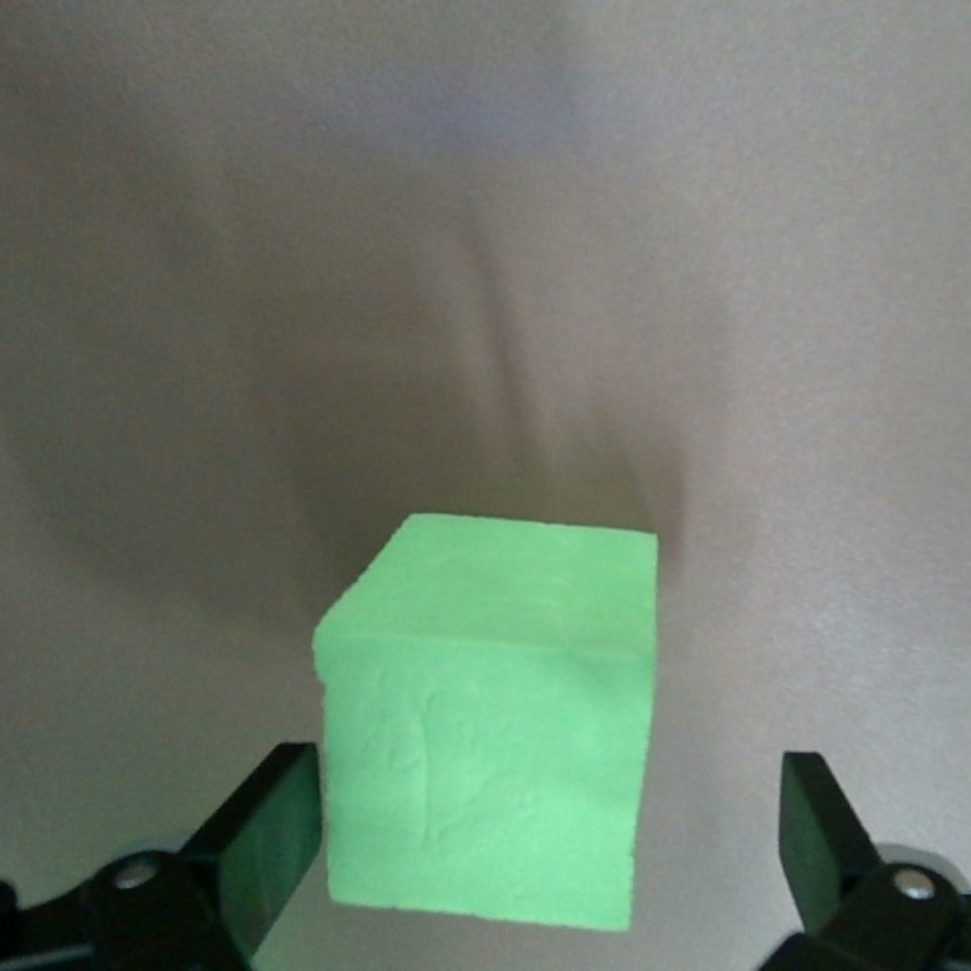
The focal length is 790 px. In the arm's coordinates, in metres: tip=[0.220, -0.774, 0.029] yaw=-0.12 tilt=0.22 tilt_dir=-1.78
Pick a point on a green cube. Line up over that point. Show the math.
Green cube: at (494, 719)
Where the gripper would land: (551, 790)
Gap right in the image: about -0.007 m
Gap up in the image: about 0.031 m
Image right, in the arm's axes = (cos(yaw), sin(yaw)) = (cos(-0.12), sin(-0.12)) = (0.993, -0.120)
Image up, in the arm's axes = (-sin(yaw), cos(yaw)) = (0.120, 0.993)
Move = gap right * image right + gap up * image up = -0.007 * (0.993, -0.120) + 0.031 * (0.120, 0.993) = (-0.003, 0.032) m
Target = tip + move = (0.220, -0.774) + (-0.003, 0.032) = (0.217, -0.742) m
Length of the move = sqrt((-0.003)^2 + 0.032^2) = 0.032 m
Lined up already (within 0.02 m)? 0.032 >= 0.02, so no
